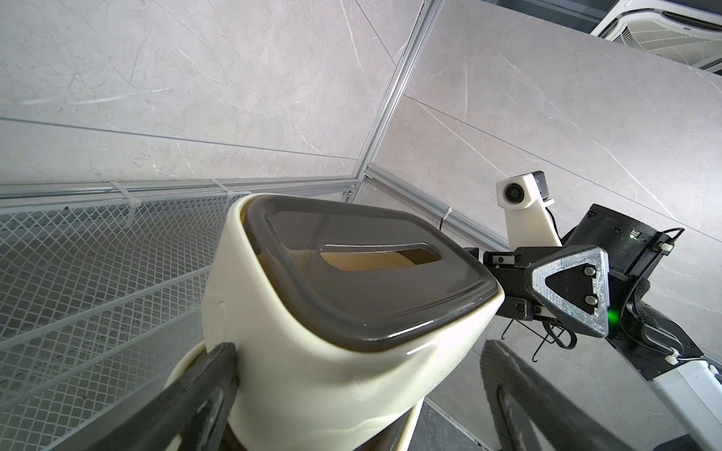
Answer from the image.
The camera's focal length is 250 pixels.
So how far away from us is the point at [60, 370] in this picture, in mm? ~161 millimeters
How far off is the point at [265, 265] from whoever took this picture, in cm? ~10.4 centimeters
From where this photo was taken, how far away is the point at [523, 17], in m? ~0.577 meters
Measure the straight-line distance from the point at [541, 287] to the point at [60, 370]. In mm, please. ~329 millimeters
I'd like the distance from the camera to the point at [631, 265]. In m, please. ~0.248 meters
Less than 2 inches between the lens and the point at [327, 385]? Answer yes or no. No
